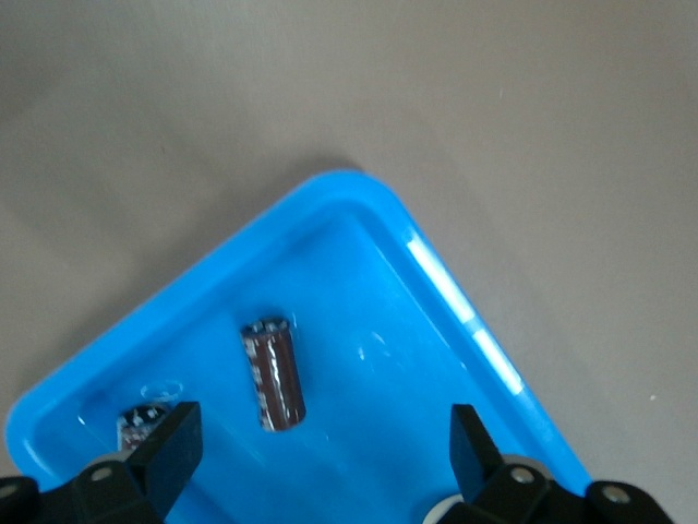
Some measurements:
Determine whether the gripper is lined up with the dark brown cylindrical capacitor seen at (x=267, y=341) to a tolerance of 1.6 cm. nope
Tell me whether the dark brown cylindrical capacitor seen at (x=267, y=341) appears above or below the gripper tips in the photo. above
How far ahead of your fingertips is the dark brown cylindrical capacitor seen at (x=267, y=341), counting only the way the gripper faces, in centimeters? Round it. 7
